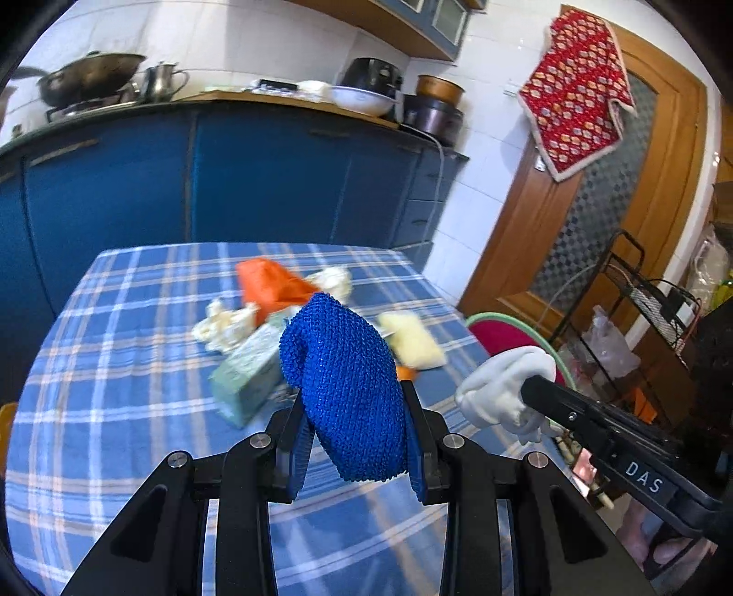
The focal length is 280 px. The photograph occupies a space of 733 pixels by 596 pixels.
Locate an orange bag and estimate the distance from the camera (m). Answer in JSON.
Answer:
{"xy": [270, 284], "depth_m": 0.262}

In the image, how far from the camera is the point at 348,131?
26.63 inches

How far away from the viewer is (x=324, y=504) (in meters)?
0.169

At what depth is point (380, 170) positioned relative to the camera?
871 mm

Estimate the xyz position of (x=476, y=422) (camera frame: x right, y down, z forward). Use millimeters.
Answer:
(74, 69, 159)

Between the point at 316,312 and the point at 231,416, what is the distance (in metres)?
0.148

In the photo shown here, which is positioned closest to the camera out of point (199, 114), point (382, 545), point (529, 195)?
point (382, 545)

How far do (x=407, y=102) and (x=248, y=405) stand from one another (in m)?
1.326

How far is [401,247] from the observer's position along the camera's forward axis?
4.222 feet

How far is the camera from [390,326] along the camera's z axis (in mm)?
323

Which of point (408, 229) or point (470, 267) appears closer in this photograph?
point (408, 229)

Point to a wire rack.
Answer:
[650,293]

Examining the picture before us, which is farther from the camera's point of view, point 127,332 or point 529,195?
point 529,195

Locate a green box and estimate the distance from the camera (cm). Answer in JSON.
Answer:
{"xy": [249, 372], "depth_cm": 18.3}

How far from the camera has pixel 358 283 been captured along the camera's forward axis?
0.414 meters

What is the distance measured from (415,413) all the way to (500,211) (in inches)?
54.56

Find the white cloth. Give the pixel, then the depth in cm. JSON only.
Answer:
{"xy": [504, 390], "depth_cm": 14.5}

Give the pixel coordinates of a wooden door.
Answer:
(595, 206)

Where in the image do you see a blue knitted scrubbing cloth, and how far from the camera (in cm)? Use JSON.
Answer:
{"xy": [346, 385], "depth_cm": 9.1}

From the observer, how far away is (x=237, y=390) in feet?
0.558

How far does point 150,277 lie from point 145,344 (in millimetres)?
131

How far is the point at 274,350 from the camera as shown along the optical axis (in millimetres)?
204

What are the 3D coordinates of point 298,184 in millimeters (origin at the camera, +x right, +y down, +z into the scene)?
(-164, -340, 683)
